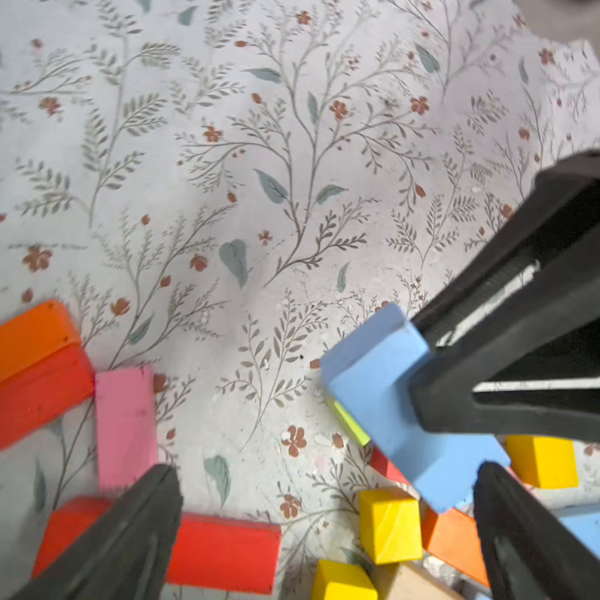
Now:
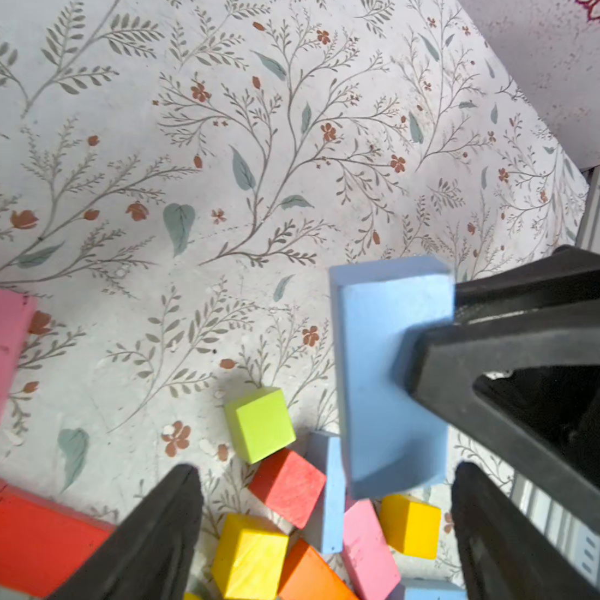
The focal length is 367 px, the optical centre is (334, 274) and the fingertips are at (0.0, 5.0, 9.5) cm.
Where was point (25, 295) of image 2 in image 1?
[141, 366]
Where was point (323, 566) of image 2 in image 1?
[463, 518]
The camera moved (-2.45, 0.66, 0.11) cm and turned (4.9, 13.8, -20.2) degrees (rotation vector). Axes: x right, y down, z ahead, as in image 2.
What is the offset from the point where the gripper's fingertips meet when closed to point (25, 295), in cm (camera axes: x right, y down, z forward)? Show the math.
In image 1: (141, 366)
Lens distortion: small, but non-square pixels can throw off triangulation
Estimated depth ≈ 17.6 cm
Right of the camera = (x - centre x) * depth / focal length = (25 - 334) * 17.6 / 367 = -14.8 cm
Down from the camera = (y - centre y) * depth / focal length = (295 - 274) * 17.6 / 367 = 1.0 cm
From the fingertips = (right, down, depth) - fingertips = (-14.8, 1.0, 17.6) - (0.0, 5.0, 9.5) = (-14.8, -4.0, 8.1) cm
Between the fingers? no
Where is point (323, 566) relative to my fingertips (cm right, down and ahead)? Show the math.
In image 1: (463, 518)
Lens distortion: small, but non-square pixels can throw off triangulation
Estimated depth ≈ 22.1 cm
Right of the camera ≈ -0.6 cm
Down from the camera ≈ 16.5 cm
From the fingertips = (right, down, depth) - fingertips = (-0.6, 16.5, 22.1) - (0.0, 5.0, 9.5) = (-0.6, 11.5, 12.6) cm
Between the fingers? no
